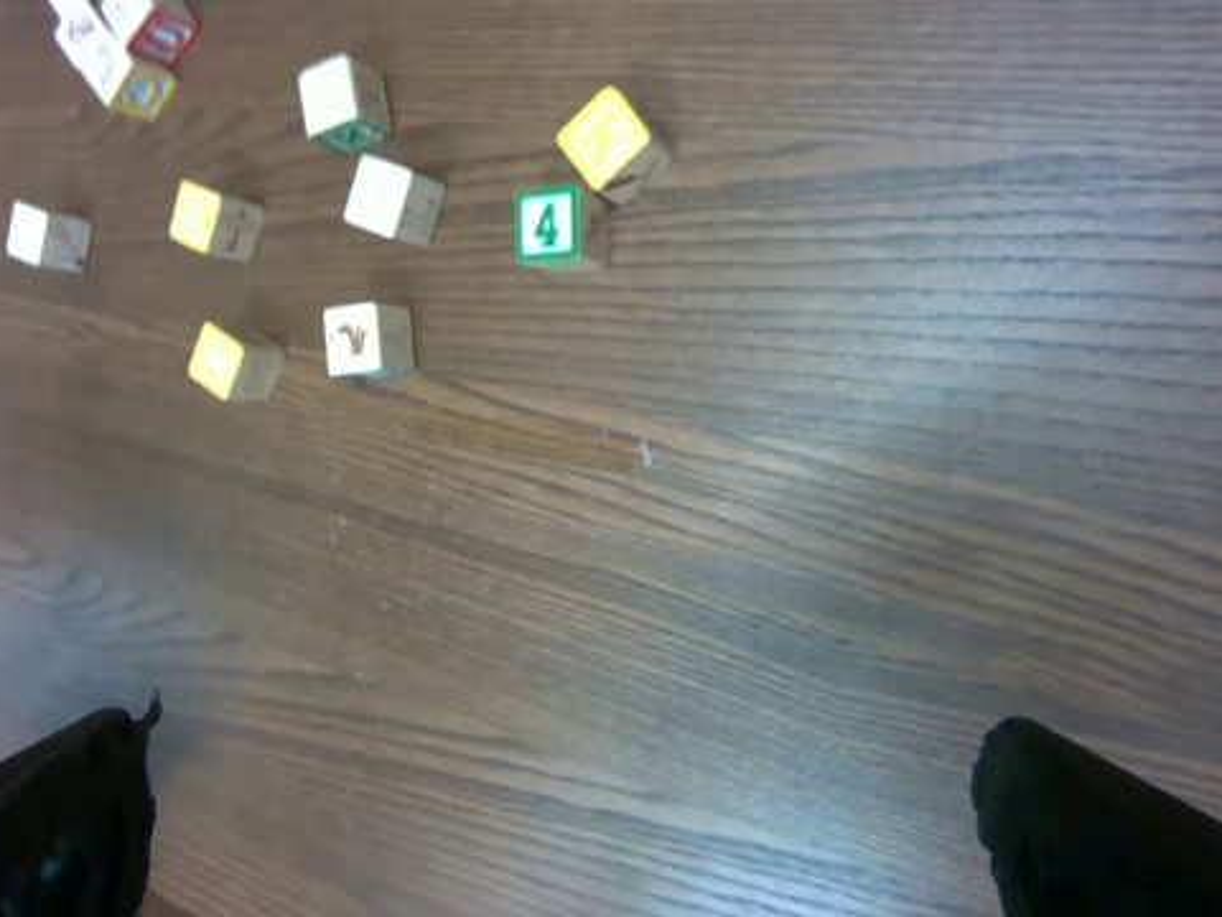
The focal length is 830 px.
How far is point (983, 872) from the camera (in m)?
0.311
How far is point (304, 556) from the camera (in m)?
0.440
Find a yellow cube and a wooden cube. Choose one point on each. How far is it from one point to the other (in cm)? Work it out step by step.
Yellow cube: at (238, 360), depth ≈ 41.2 cm
Wooden cube: at (395, 202), depth ≈ 36.9 cm
Difference in the image plane ≈ 11.0 cm
Depth difference = 41.2 - 36.9 = 4.3 cm
Distance = sqrt(difference in the image plane^2 + depth difference^2) = sqrt(11.0^2 + 4.3^2) = 11.8 cm
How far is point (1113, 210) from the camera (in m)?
0.283
